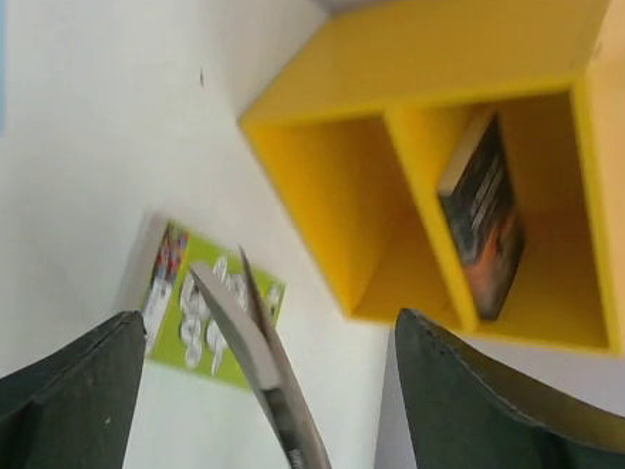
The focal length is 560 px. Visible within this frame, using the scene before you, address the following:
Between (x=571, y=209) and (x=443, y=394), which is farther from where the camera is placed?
(x=571, y=209)

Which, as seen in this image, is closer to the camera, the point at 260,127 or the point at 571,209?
the point at 260,127

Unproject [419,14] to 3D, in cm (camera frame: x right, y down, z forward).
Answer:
(11.8, -24.4, 63.5)

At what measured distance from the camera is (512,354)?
2.784 ft

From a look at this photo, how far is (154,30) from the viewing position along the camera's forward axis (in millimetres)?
528

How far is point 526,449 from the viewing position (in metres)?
0.07

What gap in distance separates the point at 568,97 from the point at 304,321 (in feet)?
1.36

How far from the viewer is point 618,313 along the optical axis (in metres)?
0.58

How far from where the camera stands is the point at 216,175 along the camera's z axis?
1.963 feet

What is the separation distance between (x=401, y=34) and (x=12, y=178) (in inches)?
16.59

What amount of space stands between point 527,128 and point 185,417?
538 millimetres

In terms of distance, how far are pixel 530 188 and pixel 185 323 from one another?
0.51 m

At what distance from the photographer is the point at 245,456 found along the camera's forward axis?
0.64m

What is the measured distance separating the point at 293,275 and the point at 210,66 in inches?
10.81

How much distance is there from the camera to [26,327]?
1.399 feet

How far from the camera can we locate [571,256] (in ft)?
2.38

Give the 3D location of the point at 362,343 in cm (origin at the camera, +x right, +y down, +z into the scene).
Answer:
(7.6, 16.7, 85.6)

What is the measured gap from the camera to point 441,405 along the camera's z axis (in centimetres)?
10.8

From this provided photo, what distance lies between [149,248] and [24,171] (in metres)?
0.13

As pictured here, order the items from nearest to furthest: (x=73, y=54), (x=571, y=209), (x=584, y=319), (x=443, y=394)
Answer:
(x=443, y=394)
(x=73, y=54)
(x=584, y=319)
(x=571, y=209)

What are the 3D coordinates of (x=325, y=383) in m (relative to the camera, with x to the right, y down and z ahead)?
(0.018, 0.208, 0.774)

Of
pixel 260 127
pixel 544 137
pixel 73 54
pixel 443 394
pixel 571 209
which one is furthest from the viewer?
pixel 571 209

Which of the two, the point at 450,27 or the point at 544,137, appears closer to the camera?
the point at 450,27
